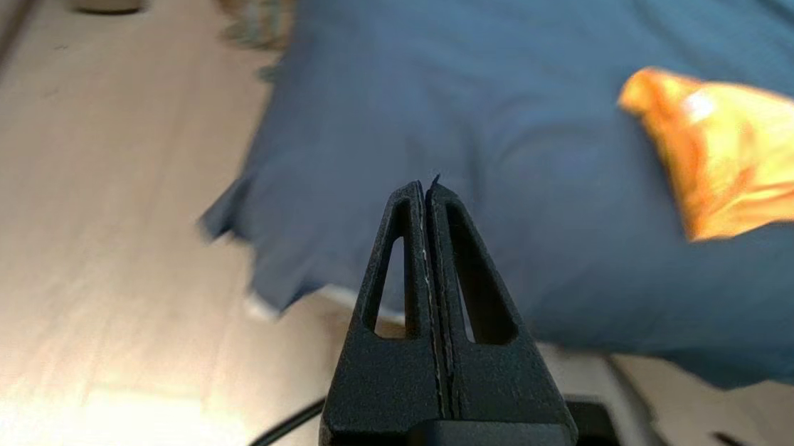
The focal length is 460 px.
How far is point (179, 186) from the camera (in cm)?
86.5
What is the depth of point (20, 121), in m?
0.829
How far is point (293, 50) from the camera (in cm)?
44.5
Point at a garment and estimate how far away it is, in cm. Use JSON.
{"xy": [737, 155], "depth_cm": 42.5}
